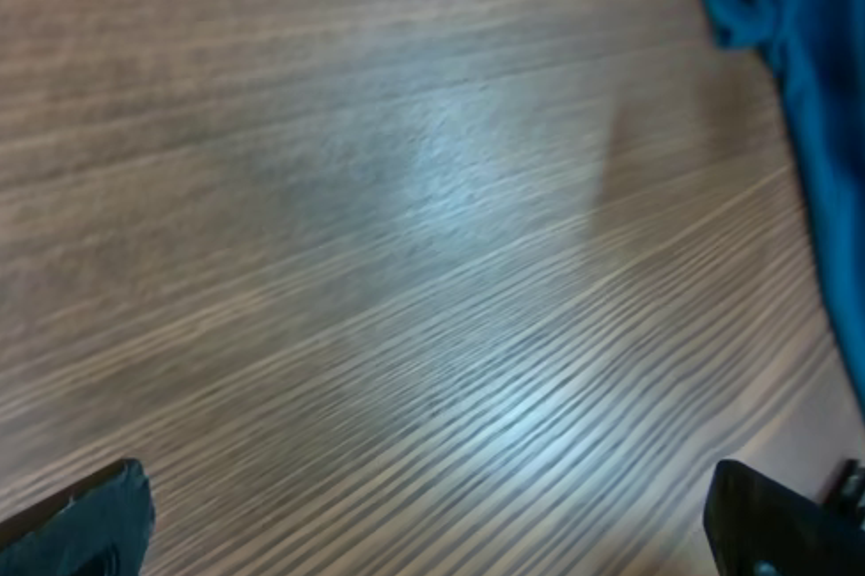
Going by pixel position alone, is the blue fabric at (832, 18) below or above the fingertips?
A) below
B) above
B)
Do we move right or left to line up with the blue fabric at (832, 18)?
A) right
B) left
A)
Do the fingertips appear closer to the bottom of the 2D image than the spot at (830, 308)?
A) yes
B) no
A)
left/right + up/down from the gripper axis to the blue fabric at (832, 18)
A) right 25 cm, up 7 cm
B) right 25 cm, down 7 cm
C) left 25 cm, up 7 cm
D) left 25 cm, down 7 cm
A)
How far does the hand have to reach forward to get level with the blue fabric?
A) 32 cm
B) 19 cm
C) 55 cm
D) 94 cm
A)
